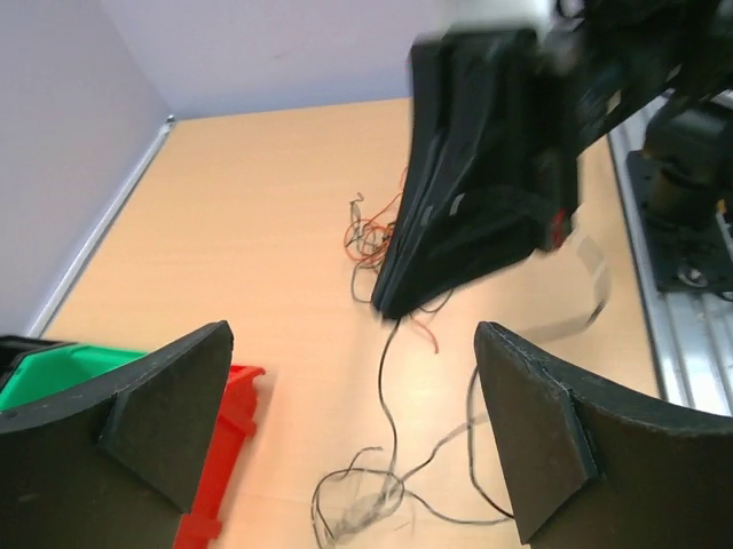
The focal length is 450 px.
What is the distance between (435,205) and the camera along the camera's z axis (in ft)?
0.623

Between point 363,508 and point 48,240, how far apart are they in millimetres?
559

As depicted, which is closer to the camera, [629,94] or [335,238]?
[629,94]

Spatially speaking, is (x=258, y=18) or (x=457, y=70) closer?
(x=457, y=70)

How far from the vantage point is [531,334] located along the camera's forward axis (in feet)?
1.434

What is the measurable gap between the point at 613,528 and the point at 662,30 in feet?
0.792

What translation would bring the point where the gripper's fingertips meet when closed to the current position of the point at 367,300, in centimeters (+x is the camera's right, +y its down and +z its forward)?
(0.3, 0.5, 35.1)

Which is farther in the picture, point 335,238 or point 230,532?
point 335,238

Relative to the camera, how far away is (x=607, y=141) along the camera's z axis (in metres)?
0.565

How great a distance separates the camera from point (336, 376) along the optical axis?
1.491 ft

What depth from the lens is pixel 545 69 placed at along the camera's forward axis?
0.176 meters

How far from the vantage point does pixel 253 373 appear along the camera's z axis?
432 mm

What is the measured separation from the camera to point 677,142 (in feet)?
1.241

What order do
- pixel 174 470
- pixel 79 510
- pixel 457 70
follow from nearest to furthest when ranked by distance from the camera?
pixel 79 510
pixel 174 470
pixel 457 70

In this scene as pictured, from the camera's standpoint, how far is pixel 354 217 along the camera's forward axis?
1.905 ft

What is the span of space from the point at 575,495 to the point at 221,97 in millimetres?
858

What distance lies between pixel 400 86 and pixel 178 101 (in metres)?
0.414

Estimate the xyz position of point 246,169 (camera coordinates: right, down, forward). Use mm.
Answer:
(-190, -171, 690)

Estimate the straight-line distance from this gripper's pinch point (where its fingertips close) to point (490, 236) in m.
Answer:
0.094

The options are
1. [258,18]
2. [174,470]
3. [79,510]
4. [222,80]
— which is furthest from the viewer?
[222,80]

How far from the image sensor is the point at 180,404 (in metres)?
0.111

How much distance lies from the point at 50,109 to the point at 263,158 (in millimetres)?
293

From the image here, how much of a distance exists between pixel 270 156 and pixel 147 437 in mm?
652

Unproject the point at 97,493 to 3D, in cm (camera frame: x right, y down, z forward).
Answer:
(-4.8, 3.8, 7.8)

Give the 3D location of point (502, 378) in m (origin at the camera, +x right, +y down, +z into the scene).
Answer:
(0.037, 0.027, 0.124)

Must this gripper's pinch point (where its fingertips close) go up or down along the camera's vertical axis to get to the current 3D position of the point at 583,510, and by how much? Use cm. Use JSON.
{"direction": "down", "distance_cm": 2.4}

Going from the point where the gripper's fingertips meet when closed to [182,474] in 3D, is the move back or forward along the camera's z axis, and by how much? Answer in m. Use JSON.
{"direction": "back", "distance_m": 0.037}
